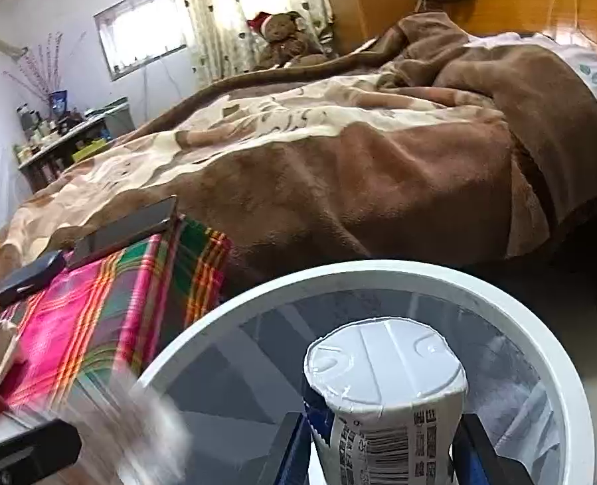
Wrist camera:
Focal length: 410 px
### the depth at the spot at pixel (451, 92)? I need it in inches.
Roughly 30.4 in.

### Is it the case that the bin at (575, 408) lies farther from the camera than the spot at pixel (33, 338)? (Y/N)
N.

